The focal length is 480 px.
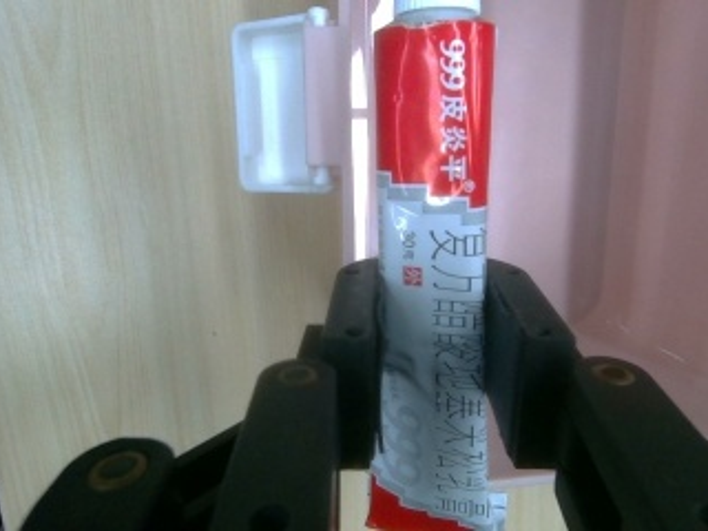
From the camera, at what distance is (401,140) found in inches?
2.91

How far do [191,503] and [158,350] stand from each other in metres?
0.213

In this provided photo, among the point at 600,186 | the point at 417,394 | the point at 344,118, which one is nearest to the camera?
the point at 417,394

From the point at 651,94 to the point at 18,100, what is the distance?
0.296 m

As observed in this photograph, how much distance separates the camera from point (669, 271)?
0.690ft

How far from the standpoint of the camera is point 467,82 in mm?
70

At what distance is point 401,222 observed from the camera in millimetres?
79

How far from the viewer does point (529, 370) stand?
0.070 m

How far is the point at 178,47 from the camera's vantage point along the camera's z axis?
229 millimetres

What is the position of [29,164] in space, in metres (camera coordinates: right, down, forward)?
(-0.152, -0.048, 0.236)

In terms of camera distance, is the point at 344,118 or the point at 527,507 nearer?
the point at 344,118

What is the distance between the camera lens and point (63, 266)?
24.7 centimetres

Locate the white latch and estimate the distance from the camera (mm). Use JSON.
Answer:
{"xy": [277, 105], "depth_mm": 134}

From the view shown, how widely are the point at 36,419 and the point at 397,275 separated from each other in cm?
26.4

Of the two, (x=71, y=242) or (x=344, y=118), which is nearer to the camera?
(x=344, y=118)

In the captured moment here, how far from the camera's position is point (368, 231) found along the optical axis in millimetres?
123

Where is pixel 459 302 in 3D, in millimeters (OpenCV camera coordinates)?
(18, 6, 82)

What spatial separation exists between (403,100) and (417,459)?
0.064 metres
